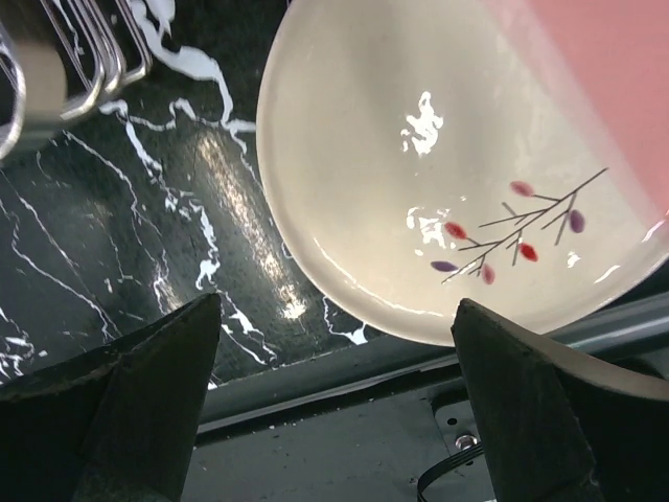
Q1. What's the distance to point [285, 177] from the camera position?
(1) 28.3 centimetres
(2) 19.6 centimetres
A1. 2

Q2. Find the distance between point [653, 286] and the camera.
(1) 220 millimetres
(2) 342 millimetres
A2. 1

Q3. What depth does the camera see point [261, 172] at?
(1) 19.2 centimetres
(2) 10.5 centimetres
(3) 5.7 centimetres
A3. 1

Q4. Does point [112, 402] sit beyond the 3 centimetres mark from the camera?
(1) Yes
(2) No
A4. 1

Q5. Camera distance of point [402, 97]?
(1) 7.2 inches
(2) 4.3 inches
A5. 1

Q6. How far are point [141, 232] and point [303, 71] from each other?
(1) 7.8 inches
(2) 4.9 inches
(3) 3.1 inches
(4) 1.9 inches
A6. 2

